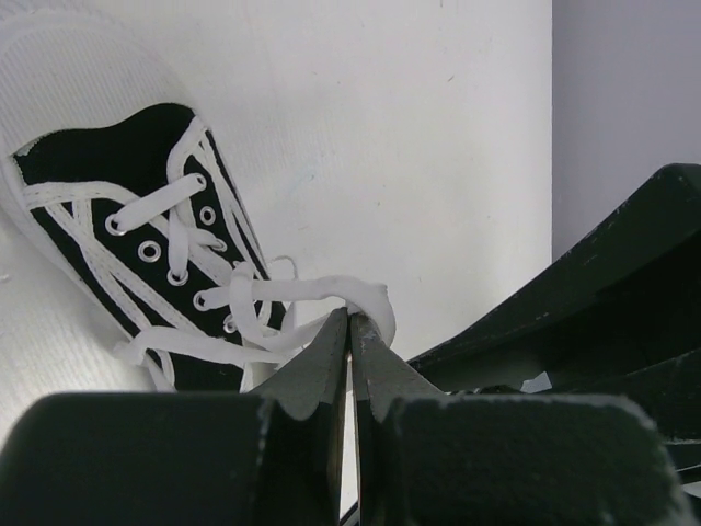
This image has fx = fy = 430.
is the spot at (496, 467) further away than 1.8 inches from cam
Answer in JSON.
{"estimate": false}
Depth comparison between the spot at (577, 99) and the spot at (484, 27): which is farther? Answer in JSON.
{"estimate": "spot at (577, 99)"}
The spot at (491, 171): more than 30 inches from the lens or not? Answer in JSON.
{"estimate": false}
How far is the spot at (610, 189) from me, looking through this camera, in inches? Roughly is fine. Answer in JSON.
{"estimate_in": 26}
